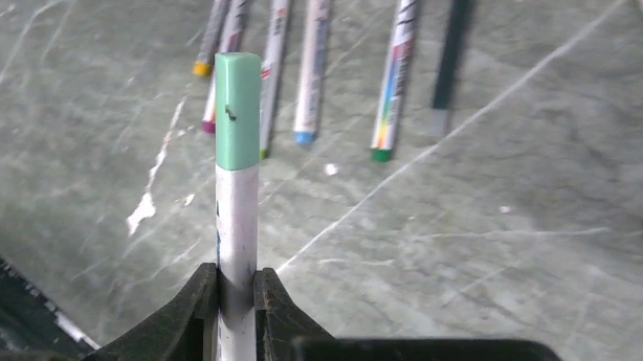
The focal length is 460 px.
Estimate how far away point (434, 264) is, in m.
0.260
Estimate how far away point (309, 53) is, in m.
0.265
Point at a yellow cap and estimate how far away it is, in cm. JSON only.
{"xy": [201, 68], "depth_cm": 29.9}
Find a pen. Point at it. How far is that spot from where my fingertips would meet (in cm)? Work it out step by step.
Where the fingertips would meet: at (239, 275), depth ≈ 14.9 cm
Pen: at (238, 66), depth ≈ 11.5 cm
Forward = object depth - fingertip depth = 11.5 - 14.9 = -3.4 cm
Right of the fingertips ≈ 0.1 cm
Down from the fingertips ≈ -5.7 cm
Straight-line distance = √(forward² + right² + down²) = √((-3.4)² + 0.1² + (-5.7)²) = 6.6 cm
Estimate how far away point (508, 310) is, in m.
0.246
